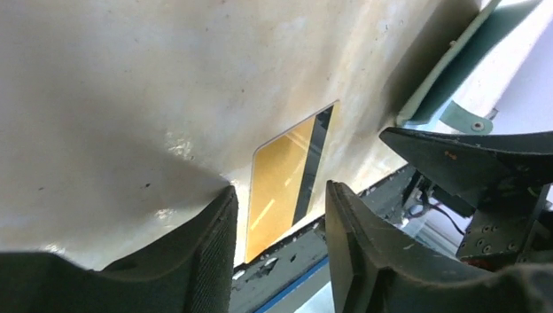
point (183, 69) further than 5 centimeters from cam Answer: Yes
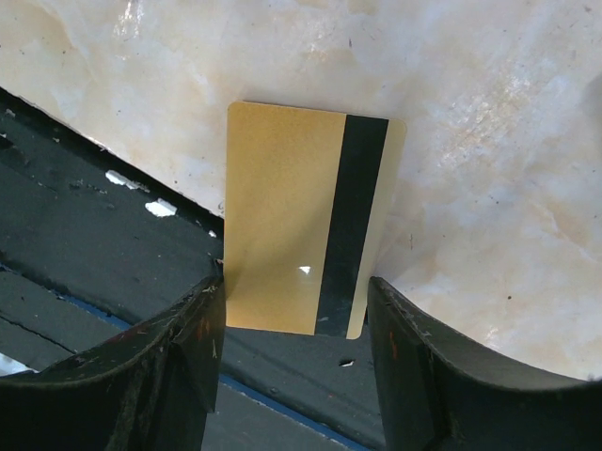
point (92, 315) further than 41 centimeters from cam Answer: No
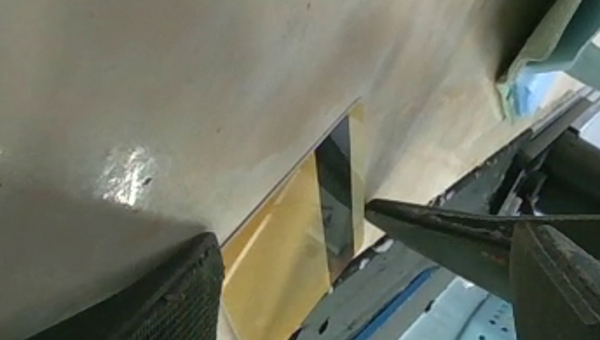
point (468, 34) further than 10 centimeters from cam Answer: Yes
